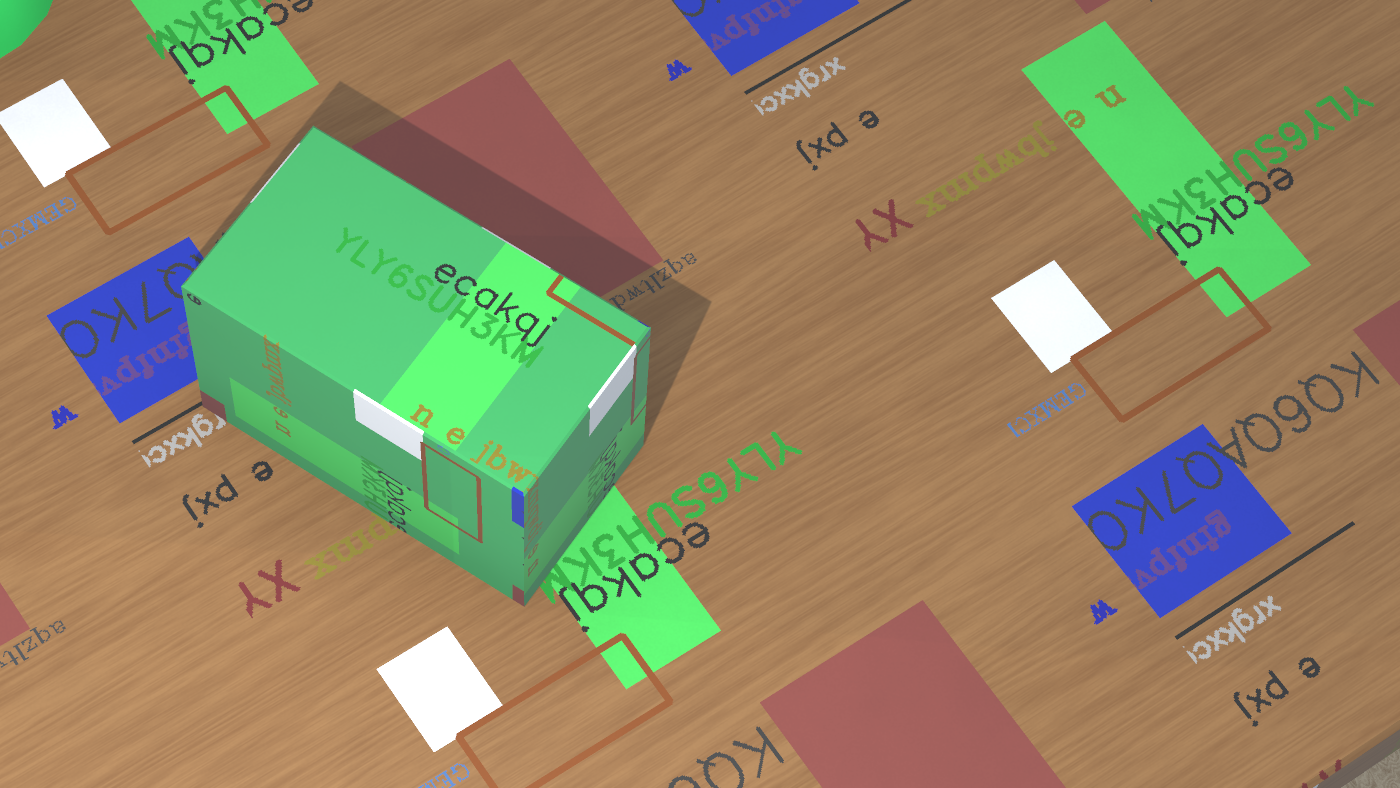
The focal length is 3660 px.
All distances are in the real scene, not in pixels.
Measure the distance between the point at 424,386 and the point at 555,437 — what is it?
40 millimetres

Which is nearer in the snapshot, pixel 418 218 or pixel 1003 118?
pixel 418 218

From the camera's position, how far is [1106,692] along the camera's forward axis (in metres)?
1.088

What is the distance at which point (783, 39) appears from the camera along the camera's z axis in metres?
1.185

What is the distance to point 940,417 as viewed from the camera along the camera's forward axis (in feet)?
3.695

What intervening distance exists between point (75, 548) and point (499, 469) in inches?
5.93

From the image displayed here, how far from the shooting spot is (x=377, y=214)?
1.059m

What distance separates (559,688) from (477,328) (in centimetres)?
11.4

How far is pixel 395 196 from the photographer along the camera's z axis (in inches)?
41.80

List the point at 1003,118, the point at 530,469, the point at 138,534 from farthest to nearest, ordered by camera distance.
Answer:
the point at 1003,118 > the point at 138,534 > the point at 530,469

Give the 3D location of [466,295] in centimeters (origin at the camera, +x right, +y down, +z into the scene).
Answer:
(-6.7, -2.8, 104.8)

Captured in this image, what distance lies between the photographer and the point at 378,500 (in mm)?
1092

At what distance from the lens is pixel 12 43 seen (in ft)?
3.831

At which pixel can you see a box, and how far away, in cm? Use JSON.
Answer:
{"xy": [418, 363], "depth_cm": 103.8}

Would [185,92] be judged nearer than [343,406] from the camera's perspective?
No

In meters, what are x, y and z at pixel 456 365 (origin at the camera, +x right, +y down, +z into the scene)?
(-0.069, -0.008, 1.038)

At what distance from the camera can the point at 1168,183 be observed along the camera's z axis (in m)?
1.167
